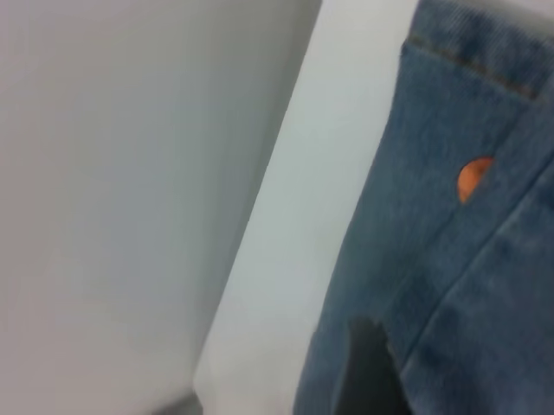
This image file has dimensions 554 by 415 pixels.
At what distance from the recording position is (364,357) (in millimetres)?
104

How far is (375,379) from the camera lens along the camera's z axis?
96 millimetres

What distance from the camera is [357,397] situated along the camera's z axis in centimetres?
9.0
